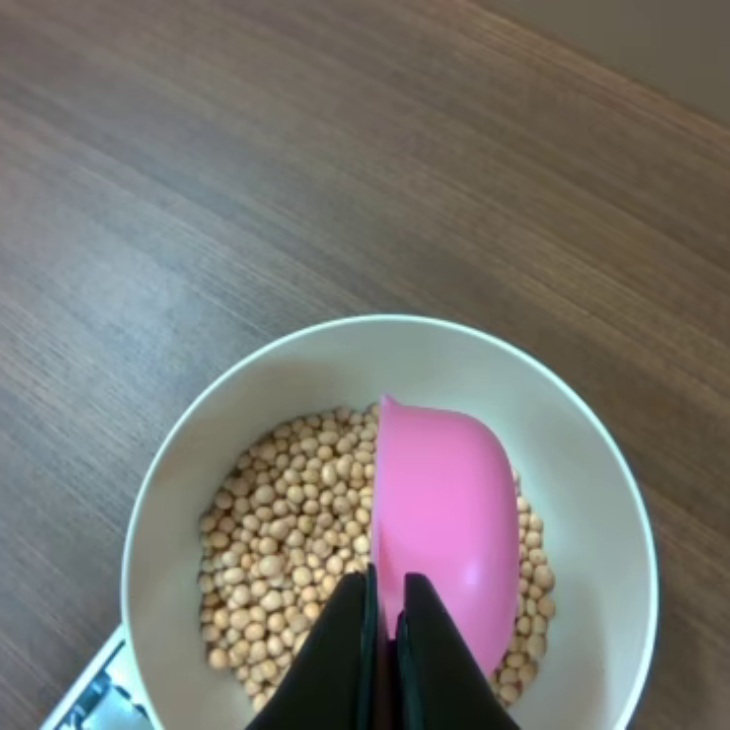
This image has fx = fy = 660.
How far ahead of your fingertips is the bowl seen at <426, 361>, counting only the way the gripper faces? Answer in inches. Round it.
Approx. 6in
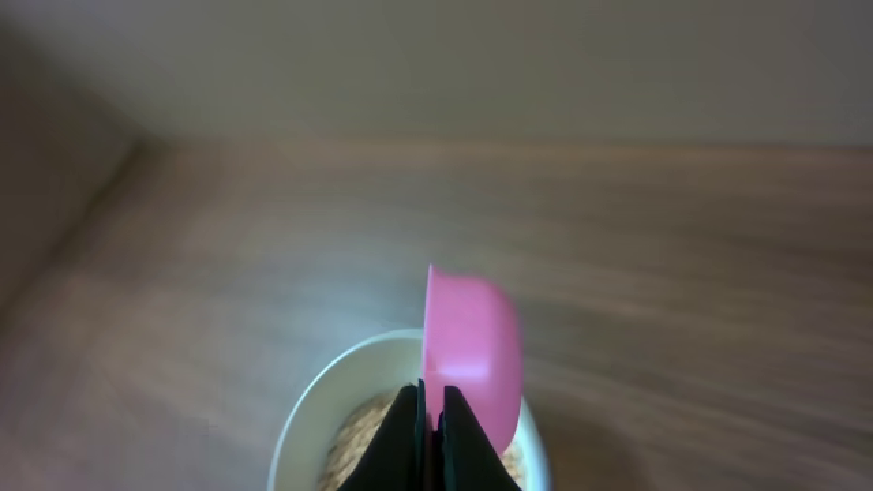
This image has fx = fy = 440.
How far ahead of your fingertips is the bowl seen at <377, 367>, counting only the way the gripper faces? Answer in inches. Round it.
Approx. 7in
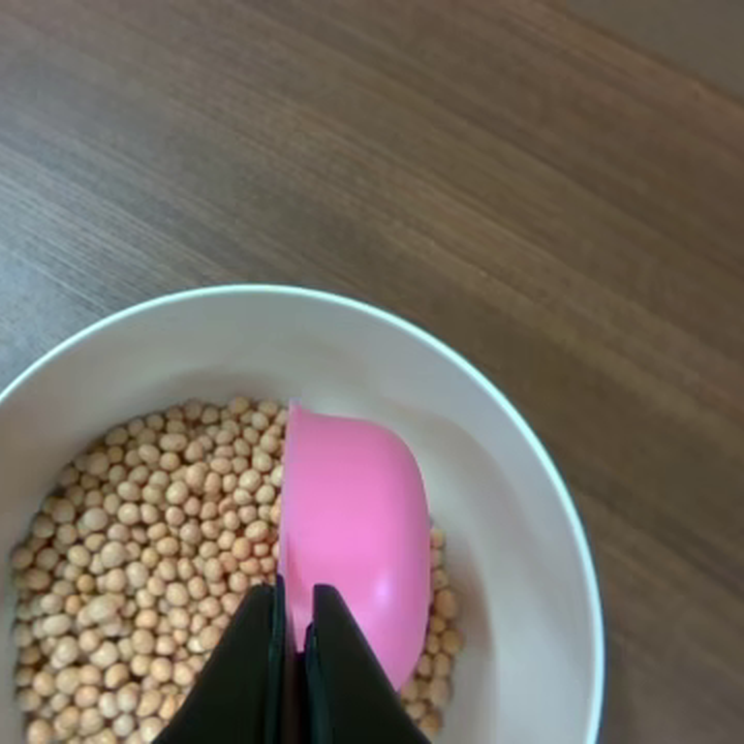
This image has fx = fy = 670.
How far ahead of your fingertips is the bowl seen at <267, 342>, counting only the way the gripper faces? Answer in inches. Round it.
Approx. 5in
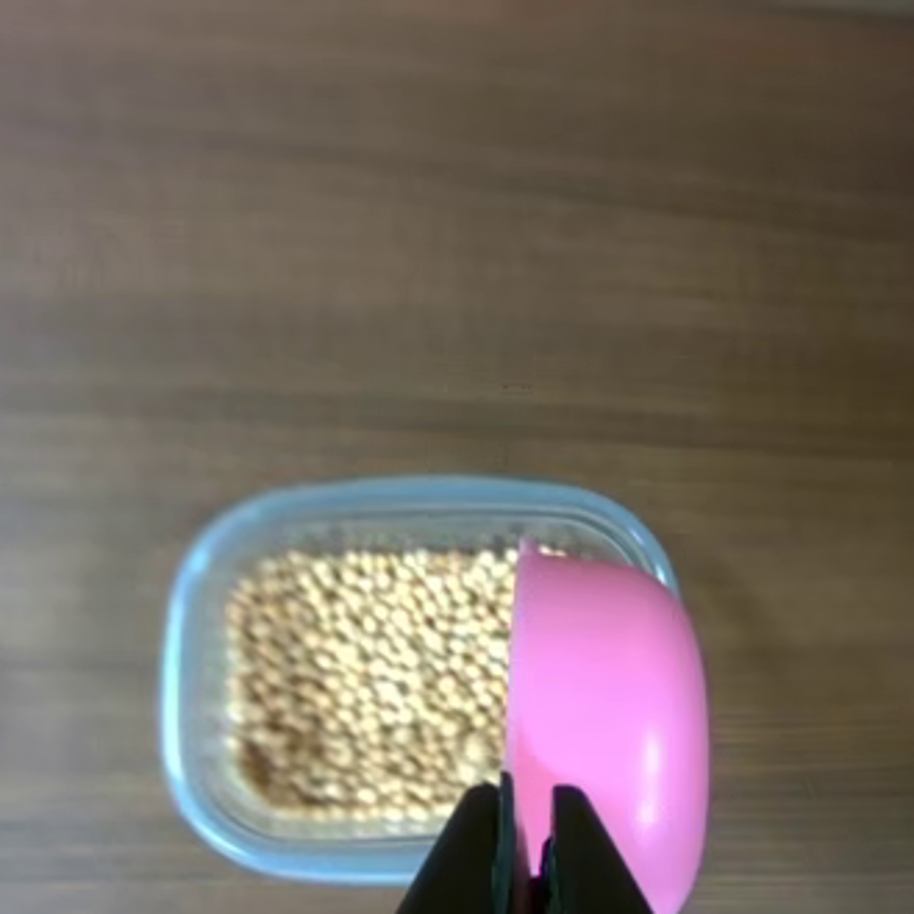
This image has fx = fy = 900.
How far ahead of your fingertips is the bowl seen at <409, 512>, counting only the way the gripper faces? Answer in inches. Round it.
Approx. 8in
